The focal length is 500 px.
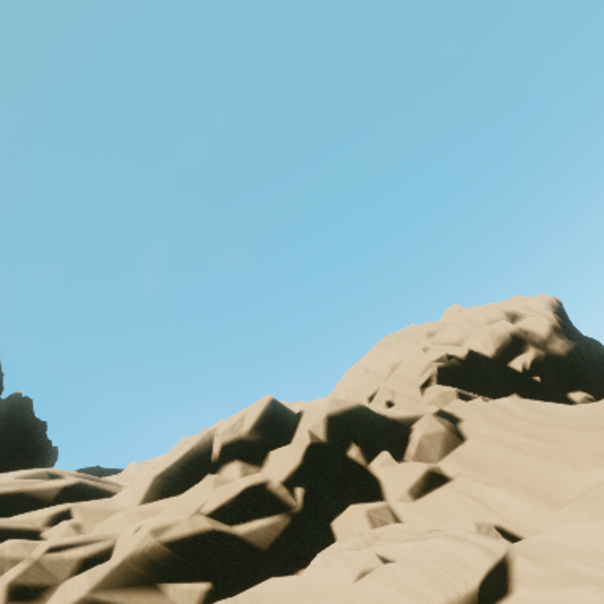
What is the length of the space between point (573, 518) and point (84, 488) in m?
13.1

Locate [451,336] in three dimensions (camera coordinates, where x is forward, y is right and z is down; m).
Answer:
(21.67, 6.63, 1.66)

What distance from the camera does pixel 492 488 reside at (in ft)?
35.7

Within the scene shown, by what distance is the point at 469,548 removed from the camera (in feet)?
22.7

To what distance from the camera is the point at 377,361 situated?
20.1m

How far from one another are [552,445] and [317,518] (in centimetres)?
598

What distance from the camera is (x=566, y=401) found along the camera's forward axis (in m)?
18.0

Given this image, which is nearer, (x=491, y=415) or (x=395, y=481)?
(x=395, y=481)

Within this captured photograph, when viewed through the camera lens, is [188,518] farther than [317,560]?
Yes

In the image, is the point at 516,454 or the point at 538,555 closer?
the point at 538,555

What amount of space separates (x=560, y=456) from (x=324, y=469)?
573 centimetres

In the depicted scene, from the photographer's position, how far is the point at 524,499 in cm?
1025

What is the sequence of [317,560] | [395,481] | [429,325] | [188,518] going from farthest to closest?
[429,325] > [395,481] > [188,518] > [317,560]

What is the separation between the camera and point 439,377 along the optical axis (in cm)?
1787

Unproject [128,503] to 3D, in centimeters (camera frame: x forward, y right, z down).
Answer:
(1324, -459, 548)

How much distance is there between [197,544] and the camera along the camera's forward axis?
10.5 m

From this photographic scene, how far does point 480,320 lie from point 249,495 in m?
15.1

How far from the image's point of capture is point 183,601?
9.43 meters

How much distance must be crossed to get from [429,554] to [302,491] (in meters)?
5.40

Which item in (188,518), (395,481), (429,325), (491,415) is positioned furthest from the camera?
(429,325)

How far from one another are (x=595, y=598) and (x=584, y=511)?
15.1 feet

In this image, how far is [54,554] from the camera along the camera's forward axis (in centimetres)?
1018

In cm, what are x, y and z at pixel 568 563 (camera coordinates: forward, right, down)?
(590, 343, 338)
